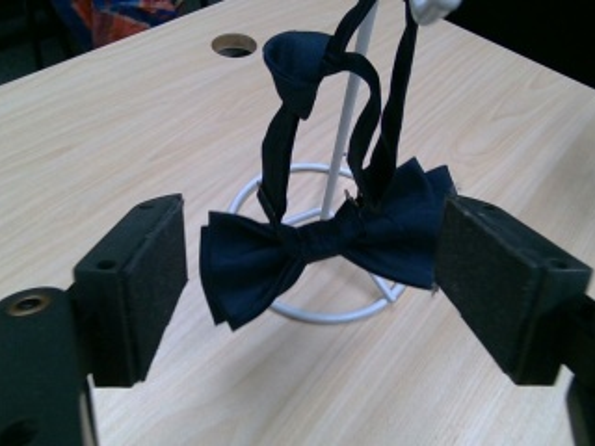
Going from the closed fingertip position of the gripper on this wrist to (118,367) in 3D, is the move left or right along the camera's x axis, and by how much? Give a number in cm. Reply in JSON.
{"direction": "left", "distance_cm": 4.0}

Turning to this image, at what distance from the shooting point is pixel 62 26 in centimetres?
115.8

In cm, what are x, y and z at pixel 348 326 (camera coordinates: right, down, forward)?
(3.2, 6.5, 25.7)

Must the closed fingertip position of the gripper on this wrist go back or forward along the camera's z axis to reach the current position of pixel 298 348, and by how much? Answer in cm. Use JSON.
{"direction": "forward", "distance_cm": 13.3}

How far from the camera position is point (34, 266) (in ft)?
0.85

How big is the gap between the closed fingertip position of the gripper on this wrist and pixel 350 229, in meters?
0.05

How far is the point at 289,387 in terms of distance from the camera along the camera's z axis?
0.23 m

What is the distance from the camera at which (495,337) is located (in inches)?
3.26

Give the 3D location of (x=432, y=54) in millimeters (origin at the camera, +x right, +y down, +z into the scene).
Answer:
(155, -194, 469)

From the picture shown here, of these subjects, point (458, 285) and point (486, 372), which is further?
point (486, 372)

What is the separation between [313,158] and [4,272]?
0.783 feet

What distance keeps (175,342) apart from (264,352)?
0.176 feet

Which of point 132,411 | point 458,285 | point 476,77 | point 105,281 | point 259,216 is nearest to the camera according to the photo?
point 105,281

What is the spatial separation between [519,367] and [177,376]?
0.20 meters

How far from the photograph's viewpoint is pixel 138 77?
1.287ft

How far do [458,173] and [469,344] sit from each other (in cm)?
15.5

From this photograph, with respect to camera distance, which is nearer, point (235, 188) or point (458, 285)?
point (458, 285)

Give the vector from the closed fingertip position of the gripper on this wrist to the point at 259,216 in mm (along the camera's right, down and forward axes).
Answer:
(-35, -7, 190)

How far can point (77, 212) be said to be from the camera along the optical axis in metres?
0.29

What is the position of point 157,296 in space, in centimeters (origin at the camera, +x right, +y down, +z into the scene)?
(-2.9, 1.5, 8.3)

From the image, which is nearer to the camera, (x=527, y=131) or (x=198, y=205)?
(x=198, y=205)

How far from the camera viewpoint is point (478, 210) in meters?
0.09

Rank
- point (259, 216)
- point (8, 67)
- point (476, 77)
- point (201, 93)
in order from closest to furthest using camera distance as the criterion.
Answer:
point (259, 216)
point (201, 93)
point (476, 77)
point (8, 67)

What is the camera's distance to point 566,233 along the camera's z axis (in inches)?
12.71

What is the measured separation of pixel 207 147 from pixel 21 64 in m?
1.52

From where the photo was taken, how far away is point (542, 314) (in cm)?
7.3

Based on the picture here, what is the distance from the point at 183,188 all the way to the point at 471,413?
24.6 centimetres
